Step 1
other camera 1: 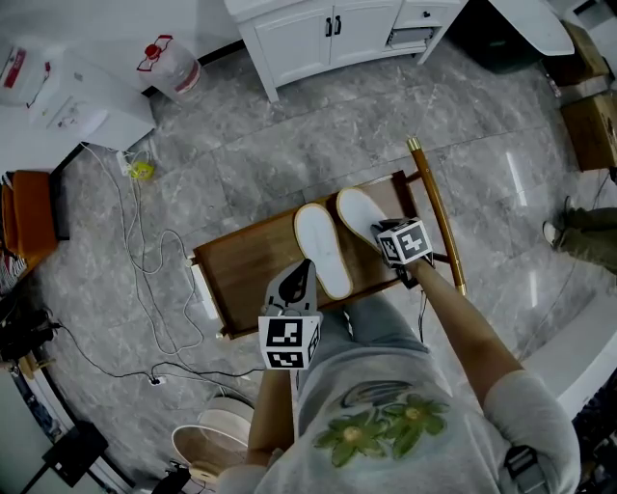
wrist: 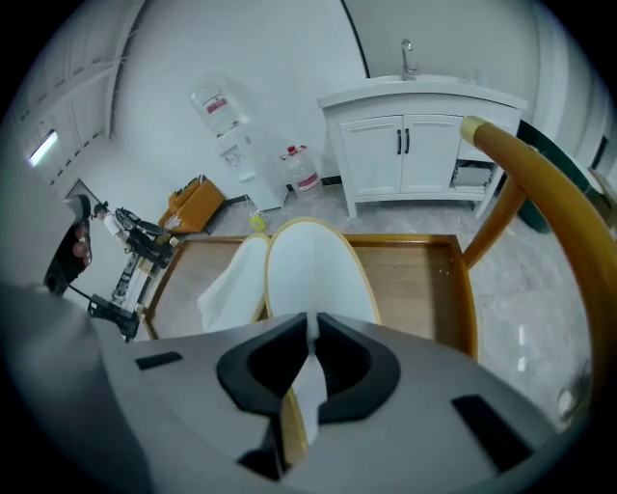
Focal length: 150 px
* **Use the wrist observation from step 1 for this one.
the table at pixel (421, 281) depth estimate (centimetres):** 13.5
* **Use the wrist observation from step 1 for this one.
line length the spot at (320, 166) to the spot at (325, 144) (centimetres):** 22.3
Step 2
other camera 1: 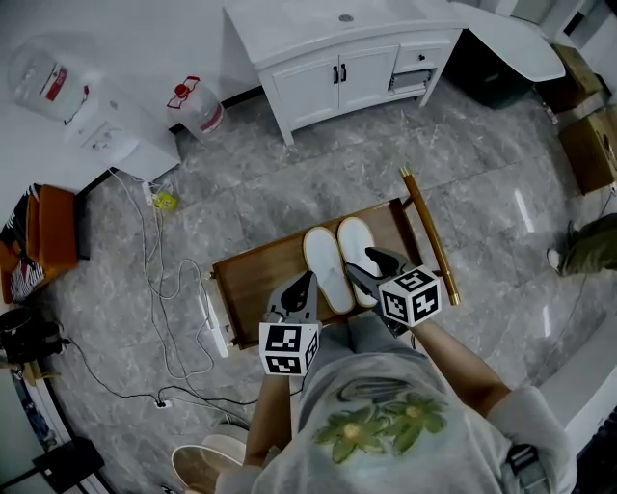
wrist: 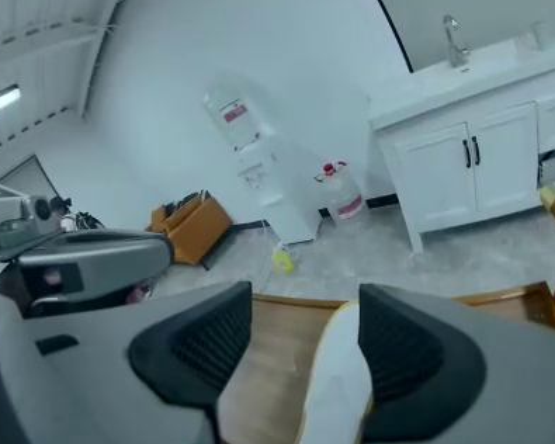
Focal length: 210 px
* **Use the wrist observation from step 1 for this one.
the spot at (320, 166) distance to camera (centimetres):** 126.4
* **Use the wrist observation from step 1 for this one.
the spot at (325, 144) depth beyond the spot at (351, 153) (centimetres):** 41.3
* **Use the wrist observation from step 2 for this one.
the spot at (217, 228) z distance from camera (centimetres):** 236.3
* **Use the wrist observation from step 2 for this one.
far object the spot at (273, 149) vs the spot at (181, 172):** spot at (181, 172)
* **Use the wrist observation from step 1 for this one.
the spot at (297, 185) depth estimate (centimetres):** 123.8
